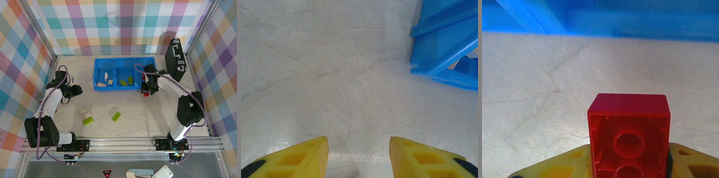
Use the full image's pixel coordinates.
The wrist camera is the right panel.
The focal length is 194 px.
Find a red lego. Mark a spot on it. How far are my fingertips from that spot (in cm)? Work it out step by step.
Where the fingertips would meet: pixel (630, 155), depth ≈ 9.3 cm
Red lego: pixel (629, 141), depth ≈ 8.0 cm
Ahead = object depth − fingertip depth = 8.0 − 9.3 = -1.3 cm
Right of the fingertips ≈ 0.0 cm
Down from the fingertips ≈ -1.1 cm
Distance = √(ahead² + right² + down²) = √((-1.3)² + 0.0² + (-1.1)²) = 1.7 cm
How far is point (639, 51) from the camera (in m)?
0.166
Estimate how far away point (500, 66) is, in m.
0.188
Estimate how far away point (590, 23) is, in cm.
11.2
